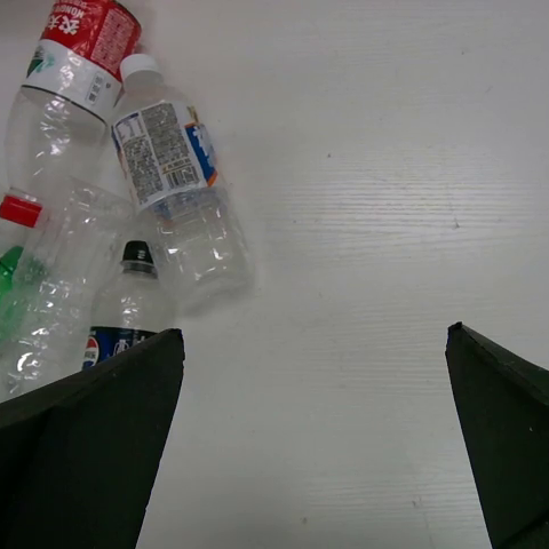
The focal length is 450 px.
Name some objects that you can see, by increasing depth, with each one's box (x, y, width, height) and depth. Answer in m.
1. clear plastic bottle: [112, 54, 140, 256], 0.343 m
2. clear plastic bottle: [82, 240, 93, 129], 0.347 m

